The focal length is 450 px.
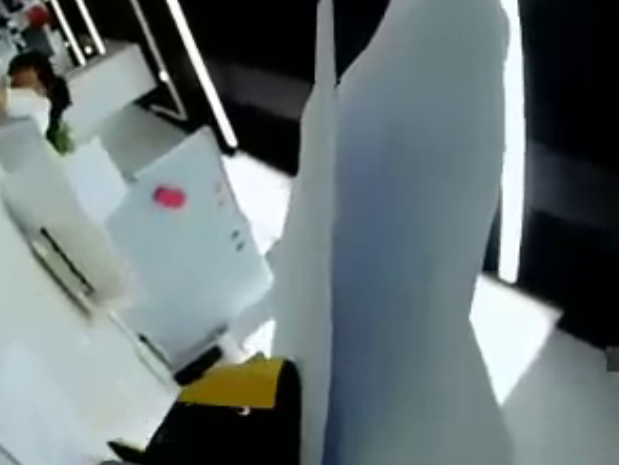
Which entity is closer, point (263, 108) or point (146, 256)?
point (146, 256)

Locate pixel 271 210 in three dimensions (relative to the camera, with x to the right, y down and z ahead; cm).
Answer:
(-39.1, -22.8, 461.4)

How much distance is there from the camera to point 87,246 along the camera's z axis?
94.9cm

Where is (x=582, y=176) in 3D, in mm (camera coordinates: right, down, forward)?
(1630, -265, 2302)

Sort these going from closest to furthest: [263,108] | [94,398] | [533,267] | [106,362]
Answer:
[94,398]
[106,362]
[533,267]
[263,108]

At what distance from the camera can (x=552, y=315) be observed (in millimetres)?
2885

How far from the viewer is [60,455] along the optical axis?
0.325m

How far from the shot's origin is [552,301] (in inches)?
116.73

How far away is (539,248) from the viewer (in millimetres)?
2879

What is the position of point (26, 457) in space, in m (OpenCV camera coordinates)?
(-0.213, 0.189, 0.267)

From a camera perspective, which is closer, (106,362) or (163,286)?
(106,362)

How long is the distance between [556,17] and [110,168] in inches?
83.05

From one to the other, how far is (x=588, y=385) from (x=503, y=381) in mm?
607

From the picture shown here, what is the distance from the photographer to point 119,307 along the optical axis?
1.066 m

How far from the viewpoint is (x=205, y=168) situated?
150.1 centimetres

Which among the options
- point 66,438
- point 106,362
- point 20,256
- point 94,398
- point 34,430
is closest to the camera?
point 34,430

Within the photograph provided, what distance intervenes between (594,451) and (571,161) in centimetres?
181.4

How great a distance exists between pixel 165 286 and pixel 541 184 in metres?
2.258

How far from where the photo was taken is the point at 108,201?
1.226 meters

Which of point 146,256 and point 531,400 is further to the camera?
point 531,400

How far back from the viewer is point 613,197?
2226 mm

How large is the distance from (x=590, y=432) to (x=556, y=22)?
2419 mm

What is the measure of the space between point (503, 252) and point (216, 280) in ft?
6.268
